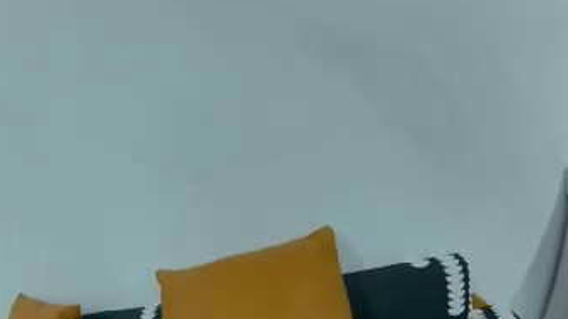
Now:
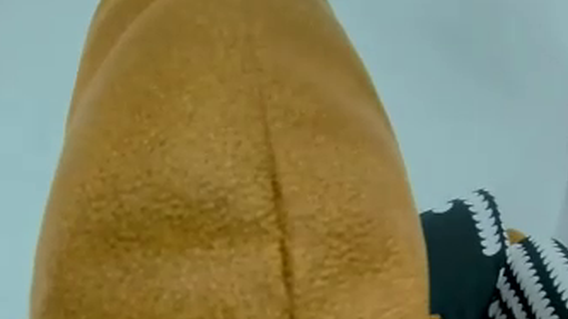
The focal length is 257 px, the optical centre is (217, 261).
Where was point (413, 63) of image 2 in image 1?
[433, 123]
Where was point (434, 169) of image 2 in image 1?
[422, 225]
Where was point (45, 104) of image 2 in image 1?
[41, 49]
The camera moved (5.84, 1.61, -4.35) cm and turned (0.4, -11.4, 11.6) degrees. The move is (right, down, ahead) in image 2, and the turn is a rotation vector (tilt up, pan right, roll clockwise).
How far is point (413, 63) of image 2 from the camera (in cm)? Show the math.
In image 1: (433, 123)
Lens distortion: too large to triangulate
Depth ~ 34.3 cm
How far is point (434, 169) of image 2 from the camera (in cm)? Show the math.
In image 1: (422, 225)
Lens distortion: too large to triangulate
Depth ~ 41.9 cm
